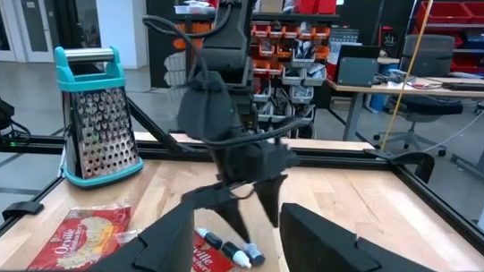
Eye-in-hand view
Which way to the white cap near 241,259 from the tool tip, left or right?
right
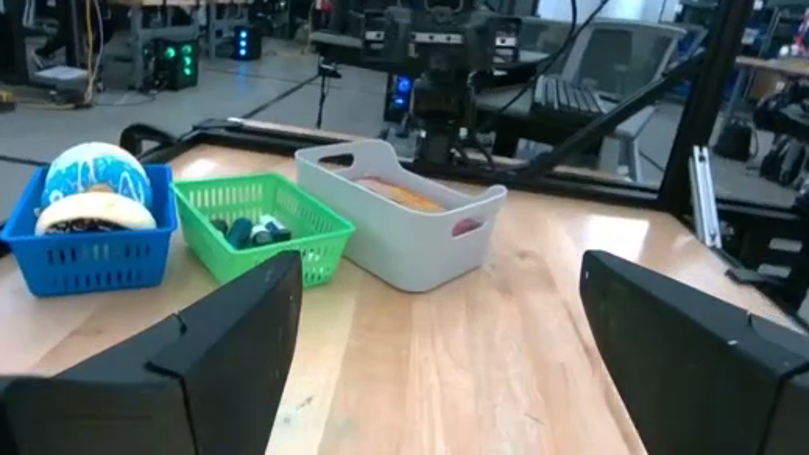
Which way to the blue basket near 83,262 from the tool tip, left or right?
left
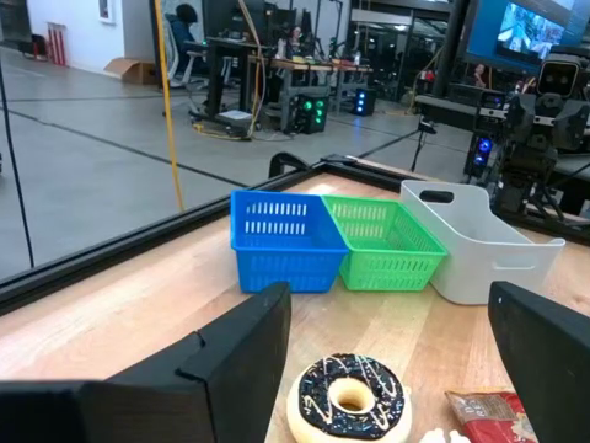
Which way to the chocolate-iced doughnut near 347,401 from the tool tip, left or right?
left
